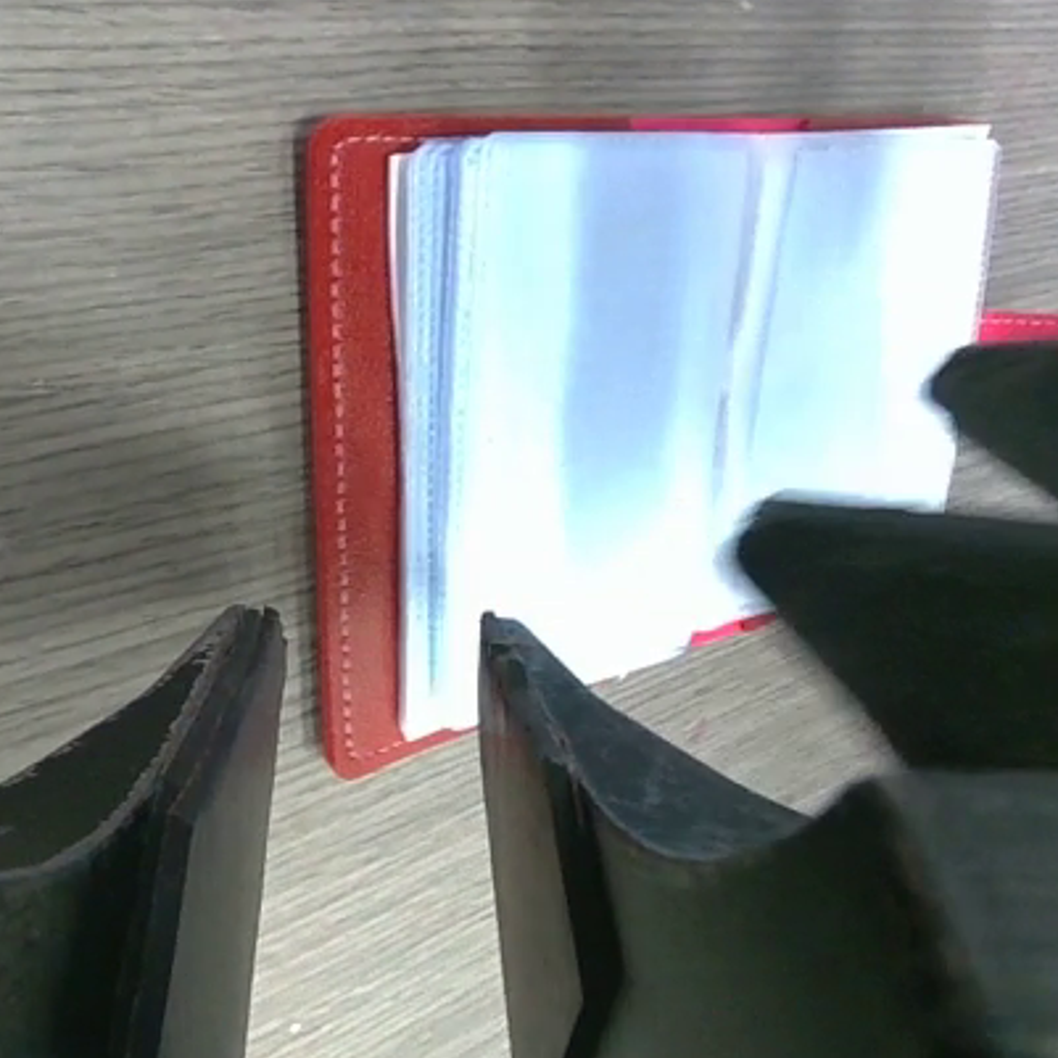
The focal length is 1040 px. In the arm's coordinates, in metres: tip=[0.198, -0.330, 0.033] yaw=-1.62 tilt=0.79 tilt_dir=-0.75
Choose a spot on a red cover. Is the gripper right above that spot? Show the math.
Red cover: pixel (352, 339)
Where the gripper would land: (317, 605)
Gap right in the image ≈ 0.005 m
Gap up in the image ≈ 0.041 m
Image right, in the arm's axes = (cos(yaw), sin(yaw)) = (cos(-1.62), sin(-1.62)) = (-0.049, -0.999)
Image up, in the arm's axes = (-sin(yaw), cos(yaw)) = (0.999, -0.049)
Move = gap right × image right + gap up × image up = 0.005 × (-0.049, -0.999) + 0.041 × (0.999, -0.049) = (0.041, -0.007) m
Goal = tip + move = (0.198, -0.330) + (0.041, -0.007) = (0.239, -0.337) m
Distance to move = √(0.041² + (-0.007)²) = 0.042 m
Lined up (within 0.02 m)? 0.042 ≥ 0.02, so no
